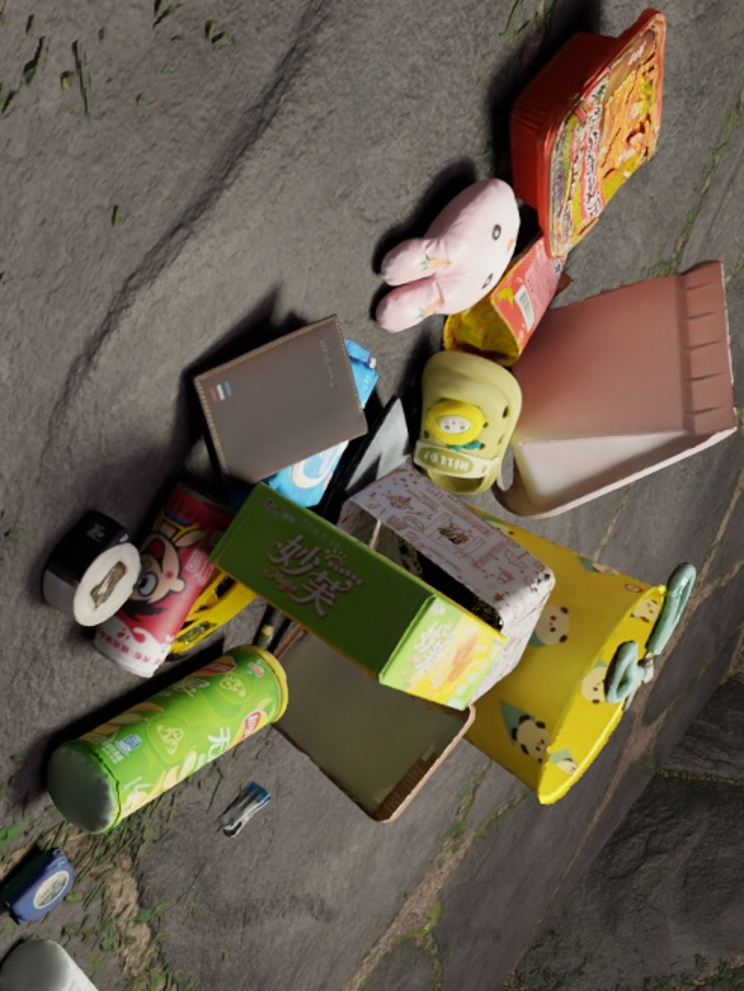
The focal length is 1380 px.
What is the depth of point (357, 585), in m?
0.966
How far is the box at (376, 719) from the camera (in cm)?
119.1
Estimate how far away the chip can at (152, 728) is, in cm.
108.0
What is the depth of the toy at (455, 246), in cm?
113.7
